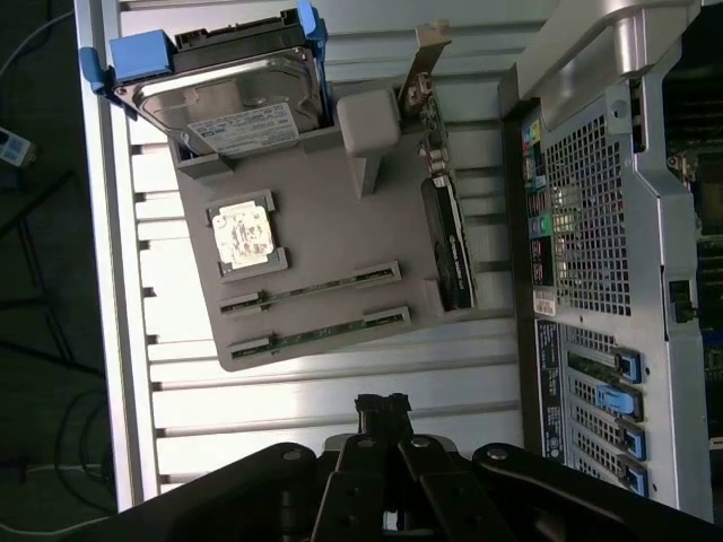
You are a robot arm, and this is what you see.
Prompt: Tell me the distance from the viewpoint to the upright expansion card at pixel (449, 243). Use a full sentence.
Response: From the look of it, the upright expansion card at pixel (449, 243) is 0.292 m from the camera.

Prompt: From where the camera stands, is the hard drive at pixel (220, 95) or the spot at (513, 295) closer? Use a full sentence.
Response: Comparing the hard drive at pixel (220, 95) with the spot at (513, 295), the nearer to the camera is the hard drive at pixel (220, 95).

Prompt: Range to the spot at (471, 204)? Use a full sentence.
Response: The spot at (471, 204) sits 0.373 m from the camera.

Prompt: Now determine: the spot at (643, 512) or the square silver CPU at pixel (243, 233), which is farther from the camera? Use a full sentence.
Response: Of the spot at (643, 512) and the square silver CPU at pixel (243, 233), the one sitting further away is the square silver CPU at pixel (243, 233).

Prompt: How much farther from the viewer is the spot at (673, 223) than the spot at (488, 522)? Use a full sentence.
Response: The camera's distance to the spot at (673, 223) is greater than its distance to the spot at (488, 522) by 0.129 m.

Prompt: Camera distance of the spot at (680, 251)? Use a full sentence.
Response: The z-distance from the camera to the spot at (680, 251) is 0.205 m.

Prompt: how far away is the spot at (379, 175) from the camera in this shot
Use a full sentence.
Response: The spot at (379, 175) lies at roughly 0.361 m from the camera.

